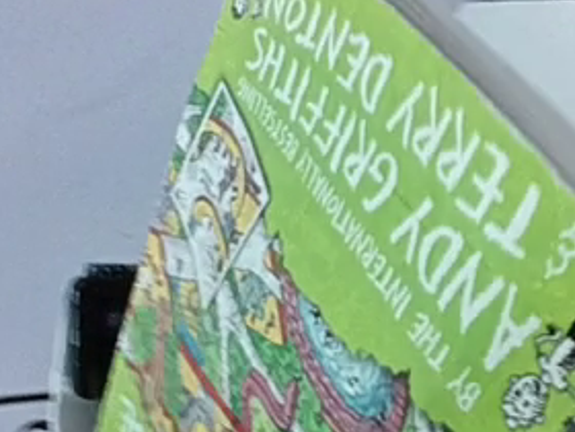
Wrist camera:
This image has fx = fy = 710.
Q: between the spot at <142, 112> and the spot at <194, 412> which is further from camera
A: That would be the spot at <142, 112>.
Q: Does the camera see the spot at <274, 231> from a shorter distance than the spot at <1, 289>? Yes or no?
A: yes
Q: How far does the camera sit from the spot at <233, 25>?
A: 16.2 cm.
